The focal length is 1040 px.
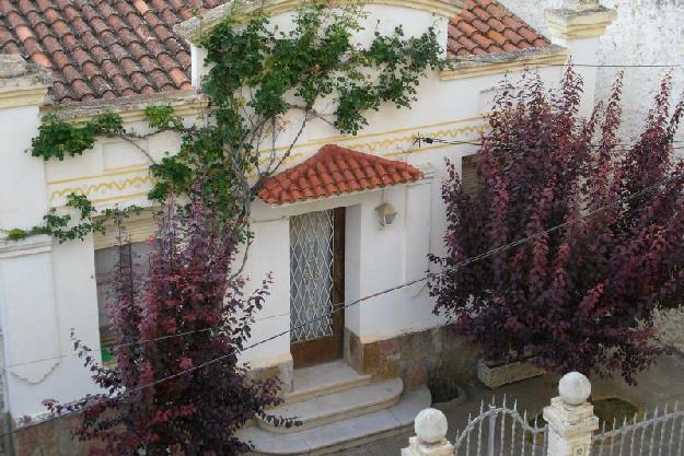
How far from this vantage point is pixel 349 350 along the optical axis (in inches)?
484

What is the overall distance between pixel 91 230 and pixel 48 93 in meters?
1.35

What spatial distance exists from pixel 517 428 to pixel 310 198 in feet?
12.3

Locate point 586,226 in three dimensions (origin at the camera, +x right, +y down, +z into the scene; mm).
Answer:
(2407, -11, 10258)

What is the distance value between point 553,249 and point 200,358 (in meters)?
3.87

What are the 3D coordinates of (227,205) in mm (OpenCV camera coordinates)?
(-1155, -231, 10453)

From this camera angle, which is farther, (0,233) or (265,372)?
(265,372)

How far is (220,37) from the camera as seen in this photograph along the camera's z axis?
10.1 metres

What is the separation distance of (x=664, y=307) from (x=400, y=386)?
3.15 meters

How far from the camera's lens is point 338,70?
10961mm

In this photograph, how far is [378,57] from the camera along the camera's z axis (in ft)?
36.0

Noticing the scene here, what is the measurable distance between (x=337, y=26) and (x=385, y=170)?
1588 millimetres

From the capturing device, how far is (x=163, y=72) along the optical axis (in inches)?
419

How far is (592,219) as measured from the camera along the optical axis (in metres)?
10.3

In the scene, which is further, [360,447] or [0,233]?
[360,447]

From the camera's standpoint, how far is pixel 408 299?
12.2m

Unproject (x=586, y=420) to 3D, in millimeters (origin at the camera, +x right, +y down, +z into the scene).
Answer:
(1896, 1496, 8078)

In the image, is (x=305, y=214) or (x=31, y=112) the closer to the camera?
(x=31, y=112)

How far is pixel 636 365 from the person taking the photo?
11.0 meters

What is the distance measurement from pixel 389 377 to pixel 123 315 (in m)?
4.48

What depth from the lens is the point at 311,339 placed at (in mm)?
12211
